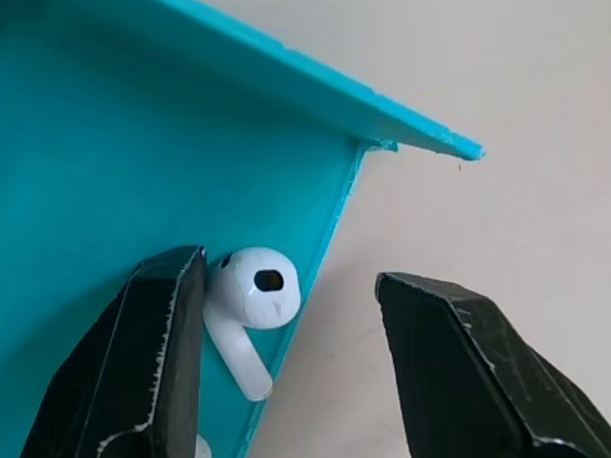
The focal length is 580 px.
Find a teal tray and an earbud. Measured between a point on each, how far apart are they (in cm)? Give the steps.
Teal tray: at (90, 122), depth ≈ 9.0 cm
Earbud: at (253, 292), depth ≈ 10.0 cm
Gap in the image plane ≈ 3.7 cm
Depth gap = 10.0 − 9.0 = 1.0 cm
Total distance = √(gap in the image plane² + depth gap²) = √(3.7² + 1.0²) = 3.8 cm
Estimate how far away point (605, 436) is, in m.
0.06
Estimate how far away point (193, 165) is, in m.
0.10
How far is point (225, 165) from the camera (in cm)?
10.4
